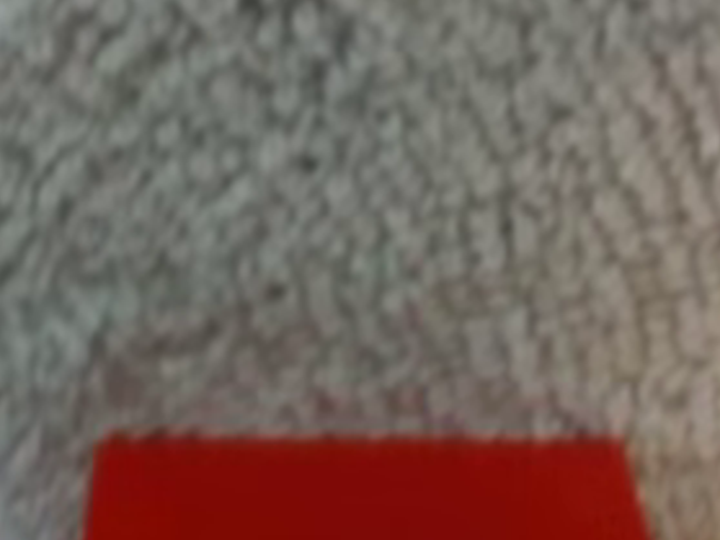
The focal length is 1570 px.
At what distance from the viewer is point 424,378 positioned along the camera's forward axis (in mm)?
114

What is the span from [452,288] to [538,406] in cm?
1.2

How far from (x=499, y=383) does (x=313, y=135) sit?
0.079ft

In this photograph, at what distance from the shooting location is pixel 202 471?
111mm

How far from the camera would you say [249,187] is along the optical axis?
10.5cm

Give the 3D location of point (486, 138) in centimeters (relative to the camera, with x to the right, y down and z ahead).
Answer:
(0.8, -0.9, 10.4)

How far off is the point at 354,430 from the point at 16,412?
0.025 metres

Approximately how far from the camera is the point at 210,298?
10.9 centimetres

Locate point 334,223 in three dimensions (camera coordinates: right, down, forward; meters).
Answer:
(-0.002, -0.003, 0.107)

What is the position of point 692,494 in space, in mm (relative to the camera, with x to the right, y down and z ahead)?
(25, 17, 121)

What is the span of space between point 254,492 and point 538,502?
20mm

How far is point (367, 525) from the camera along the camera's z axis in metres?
0.107

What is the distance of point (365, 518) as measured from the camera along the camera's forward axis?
108 mm

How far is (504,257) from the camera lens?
0.109m

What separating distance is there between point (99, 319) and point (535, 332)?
3.1 centimetres

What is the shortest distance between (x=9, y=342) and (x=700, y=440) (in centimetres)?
5.1

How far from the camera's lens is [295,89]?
102 millimetres

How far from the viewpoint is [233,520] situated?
0.350ft
